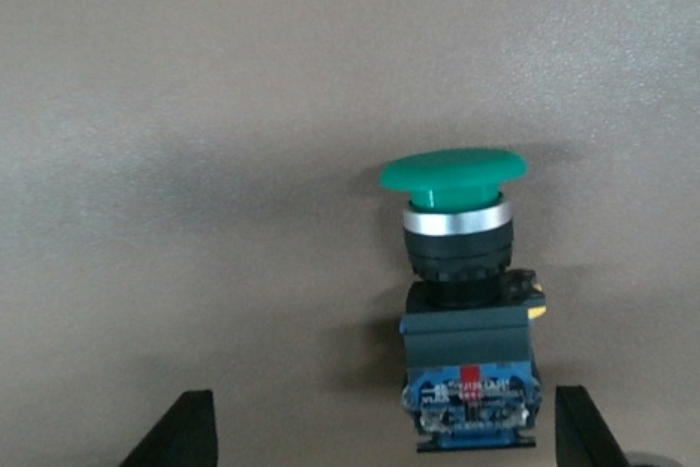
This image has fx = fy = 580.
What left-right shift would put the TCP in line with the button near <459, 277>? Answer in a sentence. It comes to 2.0 cm to the right.
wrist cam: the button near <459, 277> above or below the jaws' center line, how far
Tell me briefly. Roughly 3.8 cm up.
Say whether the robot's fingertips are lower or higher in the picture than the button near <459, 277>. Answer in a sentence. In the picture, the robot's fingertips appear lower than the button near <459, 277>.
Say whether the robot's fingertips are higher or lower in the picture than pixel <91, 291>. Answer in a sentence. In the picture, the robot's fingertips appear lower than pixel <91, 291>.
